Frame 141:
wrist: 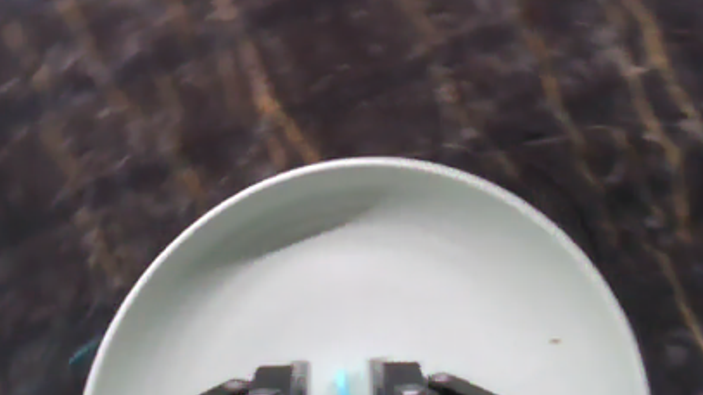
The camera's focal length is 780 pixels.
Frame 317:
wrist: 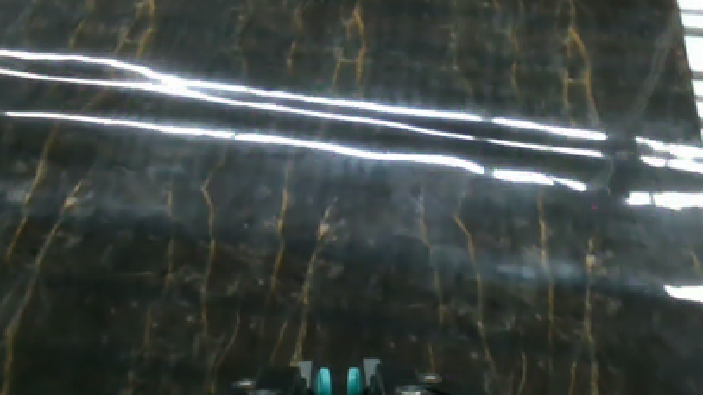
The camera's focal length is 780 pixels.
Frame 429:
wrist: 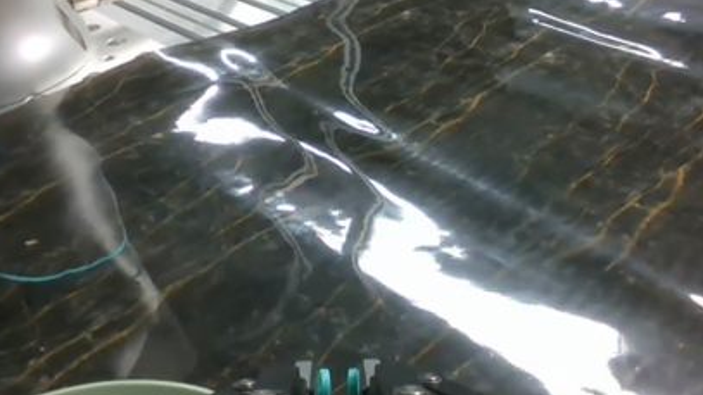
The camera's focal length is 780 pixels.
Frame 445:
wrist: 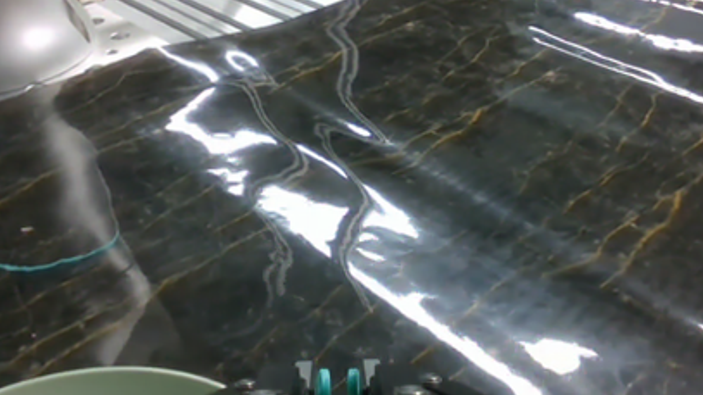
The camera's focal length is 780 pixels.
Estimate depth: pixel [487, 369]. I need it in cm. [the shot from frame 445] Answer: 35.7 cm
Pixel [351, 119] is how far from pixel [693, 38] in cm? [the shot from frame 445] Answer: 30.5 cm
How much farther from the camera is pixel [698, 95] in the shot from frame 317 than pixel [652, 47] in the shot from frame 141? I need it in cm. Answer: 17.5 cm
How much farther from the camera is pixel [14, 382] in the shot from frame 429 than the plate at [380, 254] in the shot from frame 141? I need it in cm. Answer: 9.3 cm
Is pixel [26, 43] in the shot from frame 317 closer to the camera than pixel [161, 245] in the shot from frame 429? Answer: No
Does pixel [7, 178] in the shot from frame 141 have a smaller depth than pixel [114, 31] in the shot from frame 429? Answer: Yes
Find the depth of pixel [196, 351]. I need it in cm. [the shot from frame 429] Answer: 37.6 cm
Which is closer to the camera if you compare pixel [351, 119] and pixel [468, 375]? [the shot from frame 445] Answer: Pixel [468, 375]
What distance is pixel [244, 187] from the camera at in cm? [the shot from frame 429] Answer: 48.4 cm
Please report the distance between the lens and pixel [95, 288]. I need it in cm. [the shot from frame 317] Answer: 42.1 cm
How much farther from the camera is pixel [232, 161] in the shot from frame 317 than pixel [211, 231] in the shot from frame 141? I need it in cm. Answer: 19.3 cm
